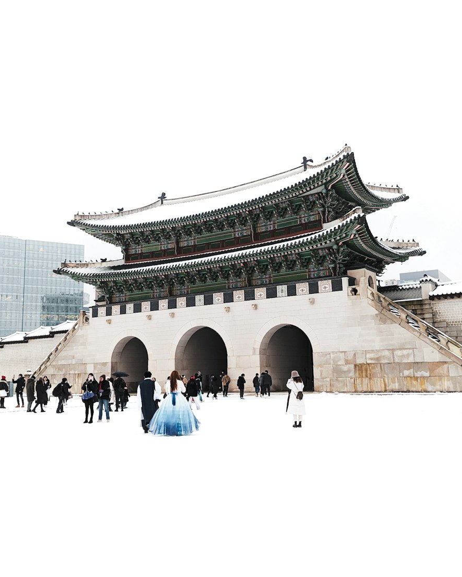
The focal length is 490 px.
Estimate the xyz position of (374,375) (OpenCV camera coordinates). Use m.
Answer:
(6.95, 4.20, 23.86)

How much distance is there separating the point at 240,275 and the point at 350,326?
7.47m

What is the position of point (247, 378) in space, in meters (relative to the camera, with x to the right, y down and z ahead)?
(0.92, 5.03, 27.62)

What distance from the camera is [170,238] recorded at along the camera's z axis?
33335 millimetres

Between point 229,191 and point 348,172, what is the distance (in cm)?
1313

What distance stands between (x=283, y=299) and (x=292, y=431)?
1615 cm

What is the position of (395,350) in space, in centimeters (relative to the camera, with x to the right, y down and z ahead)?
(782, 293, 2340)

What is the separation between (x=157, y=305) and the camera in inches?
1253

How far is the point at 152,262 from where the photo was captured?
3347cm

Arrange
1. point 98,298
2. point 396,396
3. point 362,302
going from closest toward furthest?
point 396,396
point 362,302
point 98,298

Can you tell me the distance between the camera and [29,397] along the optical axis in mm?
20306

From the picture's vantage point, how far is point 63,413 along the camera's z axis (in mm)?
19328

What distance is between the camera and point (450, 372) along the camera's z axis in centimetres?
2159

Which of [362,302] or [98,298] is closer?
[362,302]

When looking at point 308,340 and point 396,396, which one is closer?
point 396,396

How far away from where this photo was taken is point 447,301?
25.5 m

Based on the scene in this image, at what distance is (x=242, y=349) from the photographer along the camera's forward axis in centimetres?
2807

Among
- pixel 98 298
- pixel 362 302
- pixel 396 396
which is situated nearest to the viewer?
pixel 396 396

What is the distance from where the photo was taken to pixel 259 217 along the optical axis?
29.9 meters

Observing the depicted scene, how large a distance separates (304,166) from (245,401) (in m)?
17.4

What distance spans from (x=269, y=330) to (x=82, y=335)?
13.8 metres

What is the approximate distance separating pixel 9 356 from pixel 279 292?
21348 mm

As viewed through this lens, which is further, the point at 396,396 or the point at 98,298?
the point at 98,298
